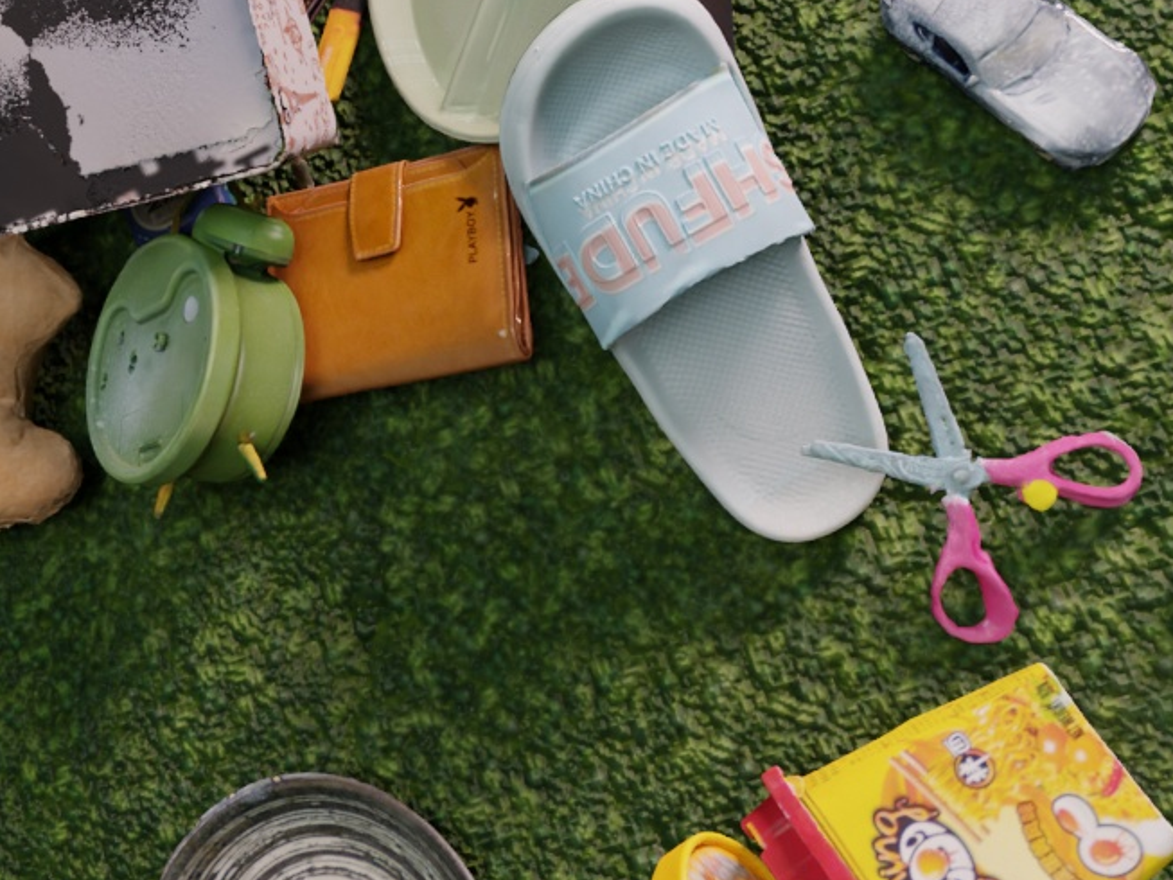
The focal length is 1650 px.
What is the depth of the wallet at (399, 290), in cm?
77.3
